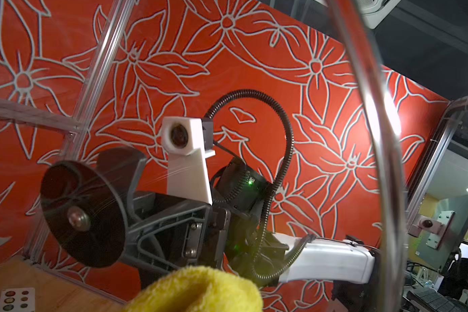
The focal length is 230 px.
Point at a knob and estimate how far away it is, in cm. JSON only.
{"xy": [81, 216], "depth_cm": 12.9}
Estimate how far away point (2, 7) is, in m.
0.416
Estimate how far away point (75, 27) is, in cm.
56.7
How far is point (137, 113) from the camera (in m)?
0.699
